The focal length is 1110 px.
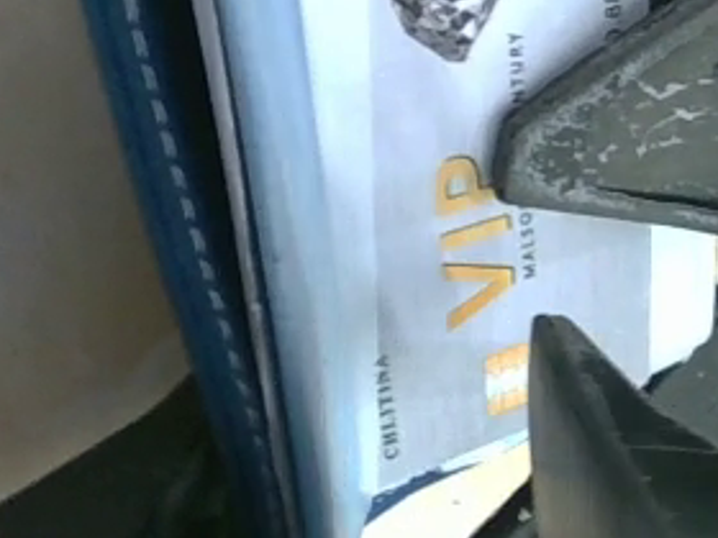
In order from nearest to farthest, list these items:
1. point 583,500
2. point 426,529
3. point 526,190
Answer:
point 583,500, point 526,190, point 426,529

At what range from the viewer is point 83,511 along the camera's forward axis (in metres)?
0.085

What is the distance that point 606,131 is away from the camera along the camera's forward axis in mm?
157

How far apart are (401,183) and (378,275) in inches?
0.53

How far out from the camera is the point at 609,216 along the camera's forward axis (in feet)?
0.536

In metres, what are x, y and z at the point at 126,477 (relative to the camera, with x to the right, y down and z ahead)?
(-0.019, 0.017, 0.092)

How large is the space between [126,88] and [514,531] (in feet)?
0.430

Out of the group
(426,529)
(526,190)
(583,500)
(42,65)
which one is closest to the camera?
(583,500)

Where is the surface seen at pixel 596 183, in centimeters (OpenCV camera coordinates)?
(3.5, -1.3, 16.0)

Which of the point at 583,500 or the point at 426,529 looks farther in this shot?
the point at 426,529

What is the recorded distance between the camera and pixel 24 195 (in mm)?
127

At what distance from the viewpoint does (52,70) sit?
125 millimetres

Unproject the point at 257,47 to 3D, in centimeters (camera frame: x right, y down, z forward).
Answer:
(-1.0, -2.3, 11.3)

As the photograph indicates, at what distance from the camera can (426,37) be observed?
147mm

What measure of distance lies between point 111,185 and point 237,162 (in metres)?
0.028

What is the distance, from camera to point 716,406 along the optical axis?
9.63 inches

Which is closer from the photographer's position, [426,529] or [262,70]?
[262,70]

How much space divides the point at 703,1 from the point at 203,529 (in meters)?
0.104

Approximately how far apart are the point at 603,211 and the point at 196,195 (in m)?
0.074

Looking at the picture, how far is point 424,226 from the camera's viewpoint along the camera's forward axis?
15.8 centimetres

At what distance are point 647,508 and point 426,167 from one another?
79mm

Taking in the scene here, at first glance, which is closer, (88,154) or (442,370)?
(88,154)

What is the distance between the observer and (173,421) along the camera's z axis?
10.7cm
